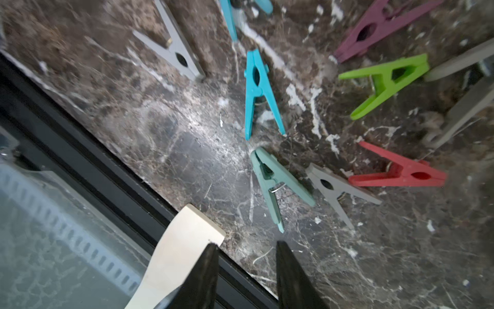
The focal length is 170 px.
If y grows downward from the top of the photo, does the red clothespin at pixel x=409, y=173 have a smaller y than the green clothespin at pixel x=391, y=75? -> No
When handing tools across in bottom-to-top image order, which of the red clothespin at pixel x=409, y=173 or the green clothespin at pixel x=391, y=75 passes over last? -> The green clothespin
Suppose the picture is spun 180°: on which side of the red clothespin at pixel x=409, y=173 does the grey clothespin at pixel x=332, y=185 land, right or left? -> Right
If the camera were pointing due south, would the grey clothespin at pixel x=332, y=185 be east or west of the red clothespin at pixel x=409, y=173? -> East
